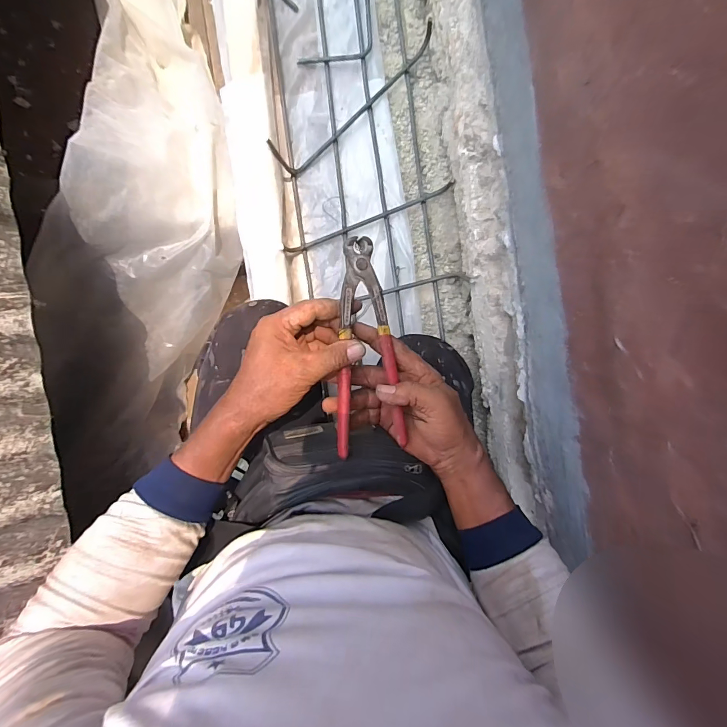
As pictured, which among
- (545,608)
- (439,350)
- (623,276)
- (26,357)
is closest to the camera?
(623,276)

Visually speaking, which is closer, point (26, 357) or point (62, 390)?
point (26, 357)

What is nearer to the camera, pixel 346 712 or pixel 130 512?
pixel 346 712

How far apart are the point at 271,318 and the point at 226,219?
50.2cm

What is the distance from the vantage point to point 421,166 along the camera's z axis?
2.517ft

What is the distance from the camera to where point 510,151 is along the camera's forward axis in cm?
50.1

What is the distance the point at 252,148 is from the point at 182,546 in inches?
24.65

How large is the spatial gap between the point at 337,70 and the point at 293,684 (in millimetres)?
935

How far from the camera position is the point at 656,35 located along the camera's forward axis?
25.9 centimetres

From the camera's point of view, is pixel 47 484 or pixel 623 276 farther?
pixel 47 484

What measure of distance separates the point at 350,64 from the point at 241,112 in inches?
10.28

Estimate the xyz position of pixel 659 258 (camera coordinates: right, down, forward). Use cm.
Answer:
(21.7, -7.7, 28.0)

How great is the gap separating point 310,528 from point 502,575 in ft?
0.656

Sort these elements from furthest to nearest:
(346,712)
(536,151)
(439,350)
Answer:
1. (439,350)
2. (536,151)
3. (346,712)

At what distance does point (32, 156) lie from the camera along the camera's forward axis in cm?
97.3

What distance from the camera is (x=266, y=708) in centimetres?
19.6

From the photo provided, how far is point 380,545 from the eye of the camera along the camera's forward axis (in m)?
0.346

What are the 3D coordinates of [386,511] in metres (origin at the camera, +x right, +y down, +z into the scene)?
(0.026, 0.168, 0.434)

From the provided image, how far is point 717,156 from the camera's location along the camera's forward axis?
0.748 ft

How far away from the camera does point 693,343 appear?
0.856 ft

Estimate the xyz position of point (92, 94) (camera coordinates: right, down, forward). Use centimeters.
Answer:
(-48.2, -47.7, 67.9)

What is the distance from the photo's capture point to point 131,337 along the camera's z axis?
0.797 m

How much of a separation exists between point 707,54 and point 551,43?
0.654 feet
